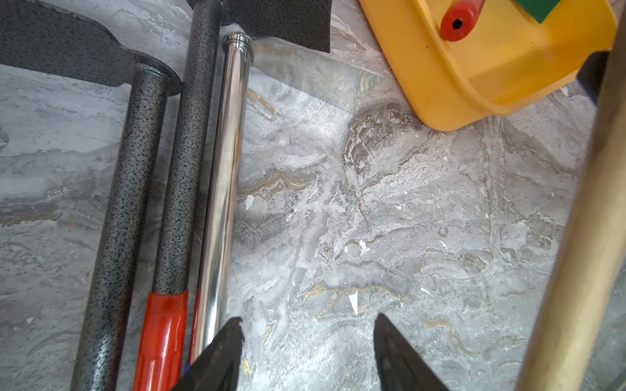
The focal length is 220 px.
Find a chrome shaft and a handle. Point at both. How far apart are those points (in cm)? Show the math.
Chrome shaft: at (212, 292), depth ≈ 15.2 cm
Handle: at (157, 372), depth ≈ 13.6 cm
Offset in the image plane ≈ 4.8 cm
Depth offset = 15.2 - 13.6 = 1.6 cm
Total distance = √(offset in the image plane² + depth offset²) = √(4.8² + 1.6²) = 5.1 cm
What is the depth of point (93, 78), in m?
0.167
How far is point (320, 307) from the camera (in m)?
0.195
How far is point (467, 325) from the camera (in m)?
0.235
